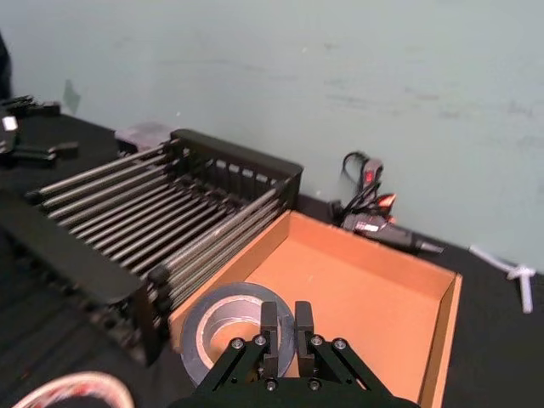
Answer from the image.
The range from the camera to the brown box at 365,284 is 14.5in.
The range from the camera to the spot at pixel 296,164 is 16.5in.
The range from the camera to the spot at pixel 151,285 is 10.2in.
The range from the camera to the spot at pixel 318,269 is 15.1in.
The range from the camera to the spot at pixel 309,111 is 18.5in.
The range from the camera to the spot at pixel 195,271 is 11.9in.
